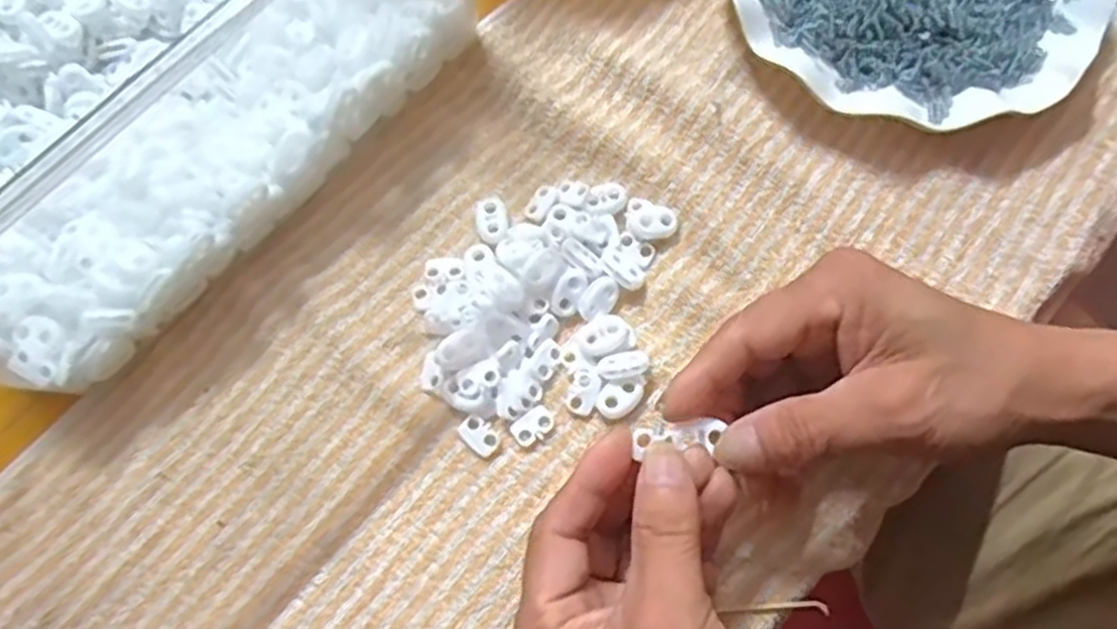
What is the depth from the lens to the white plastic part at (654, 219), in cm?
36.5
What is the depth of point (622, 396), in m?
0.341
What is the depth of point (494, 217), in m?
0.369
